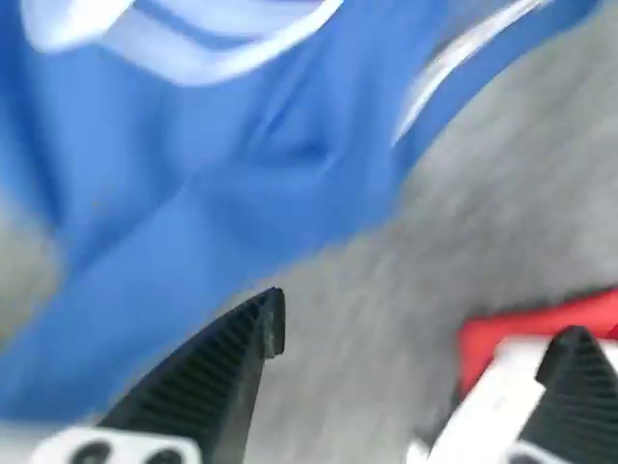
Which one is more in the foreground, pixel column 125, row 80 or pixel column 543, row 212?
pixel column 125, row 80
Measure how far pixel column 362, row 163 and pixel column 605, row 313 are from each other. Round it.
14 cm
Pixel column 605, row 313 and pixel column 64, row 141: which of them is farther from the lens?
pixel column 605, row 313
So how far is pixel column 149, row 358 from pixel column 64, row 141? Round it.
10 cm
I need to know: is pixel column 362, row 163 over 10 cm from the camera? Yes or no?
yes
